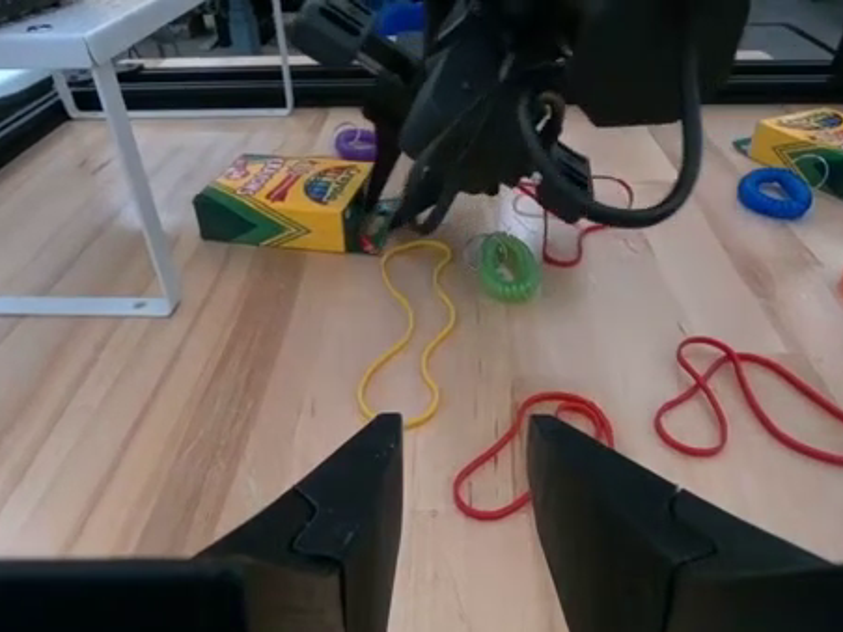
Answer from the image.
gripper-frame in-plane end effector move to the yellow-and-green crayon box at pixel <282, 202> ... Left by 8.9 cm, up by 1.1 cm.
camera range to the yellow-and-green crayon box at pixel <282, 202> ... 35.8 cm.
